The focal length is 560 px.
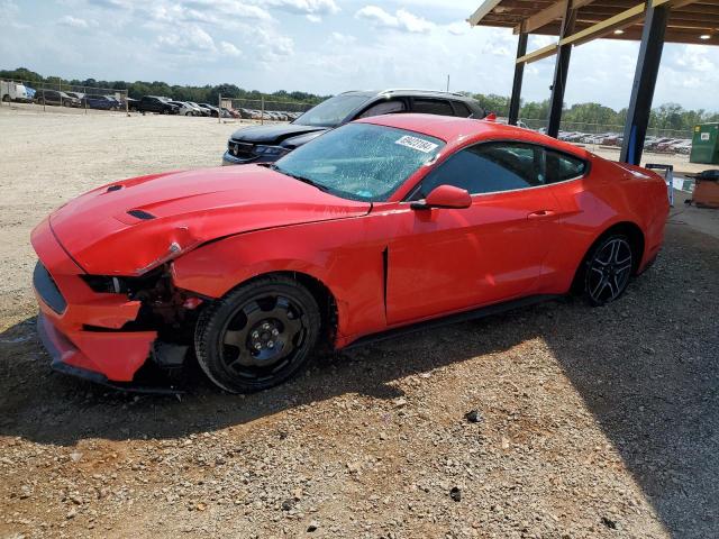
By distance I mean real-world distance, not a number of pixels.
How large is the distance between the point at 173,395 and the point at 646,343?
334 centimetres

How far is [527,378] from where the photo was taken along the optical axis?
3582 mm

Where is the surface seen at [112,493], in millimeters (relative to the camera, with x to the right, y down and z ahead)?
(-1071, 973, 2426)

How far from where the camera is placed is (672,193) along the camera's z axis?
8.99 metres

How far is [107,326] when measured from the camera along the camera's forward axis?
274cm

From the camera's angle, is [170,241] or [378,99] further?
[378,99]

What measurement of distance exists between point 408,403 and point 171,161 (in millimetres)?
10786

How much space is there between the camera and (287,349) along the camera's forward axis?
320 centimetres

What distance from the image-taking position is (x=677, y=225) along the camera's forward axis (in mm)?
7816

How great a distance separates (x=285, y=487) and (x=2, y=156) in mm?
12370

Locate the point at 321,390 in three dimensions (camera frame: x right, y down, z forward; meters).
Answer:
(-0.22, 0.71, 3.28)

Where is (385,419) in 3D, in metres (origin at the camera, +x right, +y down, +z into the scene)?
(0.15, 0.82, 3.07)

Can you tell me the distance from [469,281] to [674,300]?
8.02ft

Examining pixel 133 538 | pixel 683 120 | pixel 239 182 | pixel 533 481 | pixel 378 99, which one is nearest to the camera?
pixel 133 538

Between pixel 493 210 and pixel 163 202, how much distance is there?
6.86ft

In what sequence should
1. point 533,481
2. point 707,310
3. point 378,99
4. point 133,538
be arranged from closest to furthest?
point 133,538 < point 533,481 < point 707,310 < point 378,99

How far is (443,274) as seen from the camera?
3.55 metres

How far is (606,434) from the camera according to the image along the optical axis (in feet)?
10.1

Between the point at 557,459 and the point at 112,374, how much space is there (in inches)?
89.8

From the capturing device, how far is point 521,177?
404 cm

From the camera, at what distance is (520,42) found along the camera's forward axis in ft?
52.2

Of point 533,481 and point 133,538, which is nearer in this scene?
point 133,538
